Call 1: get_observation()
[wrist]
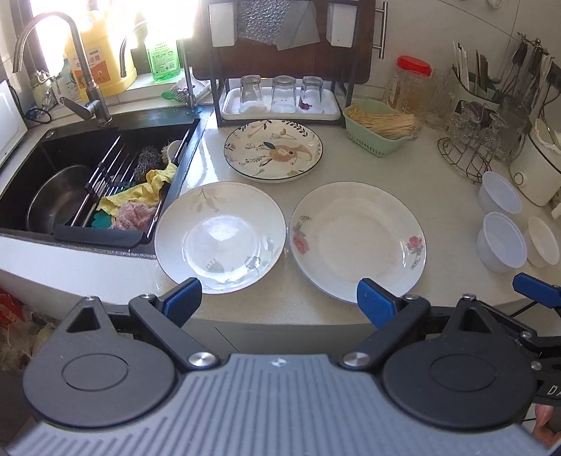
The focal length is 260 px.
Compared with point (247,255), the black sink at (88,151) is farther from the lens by 10.7 inches.
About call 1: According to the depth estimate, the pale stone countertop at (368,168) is 18.8 inches from the camera.
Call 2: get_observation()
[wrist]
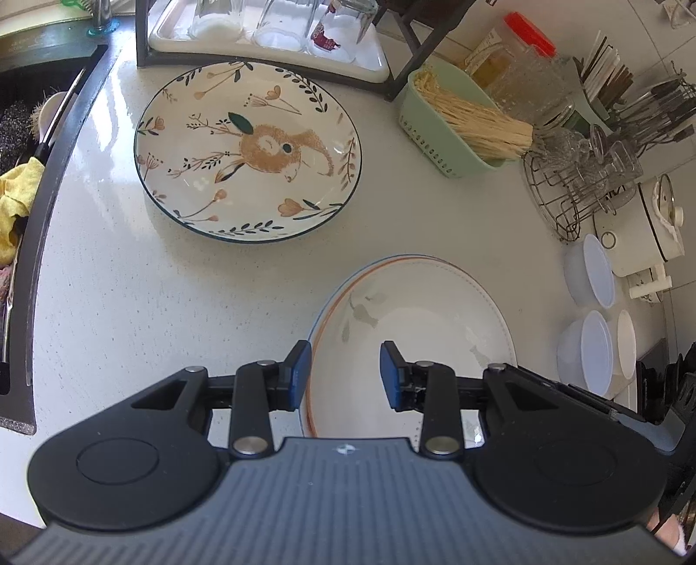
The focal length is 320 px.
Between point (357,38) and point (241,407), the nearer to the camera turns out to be point (241,407).
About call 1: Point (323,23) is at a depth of 15.9 inches.
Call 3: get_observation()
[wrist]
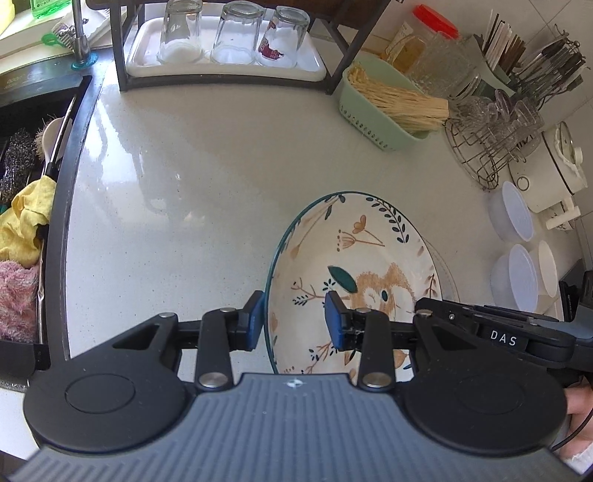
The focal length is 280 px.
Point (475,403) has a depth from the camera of 1.7 inches.
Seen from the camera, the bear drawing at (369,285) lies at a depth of 8.9 inches.
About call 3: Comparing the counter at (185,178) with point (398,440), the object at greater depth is the counter at (185,178).
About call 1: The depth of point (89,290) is 12.3 inches.
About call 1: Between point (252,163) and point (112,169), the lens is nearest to point (252,163).
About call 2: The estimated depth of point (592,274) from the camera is 16.8 inches.
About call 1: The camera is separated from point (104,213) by 19.5 inches.
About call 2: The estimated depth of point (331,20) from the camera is 10.9 inches.
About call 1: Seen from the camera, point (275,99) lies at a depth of 22.0 inches.
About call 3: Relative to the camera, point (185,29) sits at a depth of 10.4 inches.
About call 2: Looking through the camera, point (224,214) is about 8.6 inches away.
